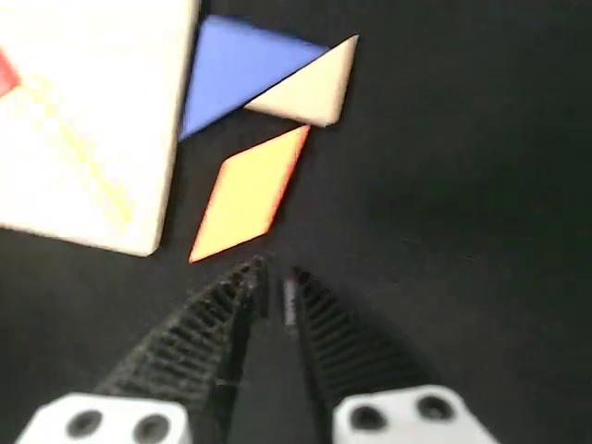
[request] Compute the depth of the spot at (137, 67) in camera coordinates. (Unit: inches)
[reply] 6.5
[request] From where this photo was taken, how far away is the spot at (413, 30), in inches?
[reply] 6.7
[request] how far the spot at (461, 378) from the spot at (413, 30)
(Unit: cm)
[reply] 16.1
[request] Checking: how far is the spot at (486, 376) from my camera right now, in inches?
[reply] 8.1
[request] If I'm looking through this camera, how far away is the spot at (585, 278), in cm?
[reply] 19.6
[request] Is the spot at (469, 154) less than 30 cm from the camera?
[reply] yes
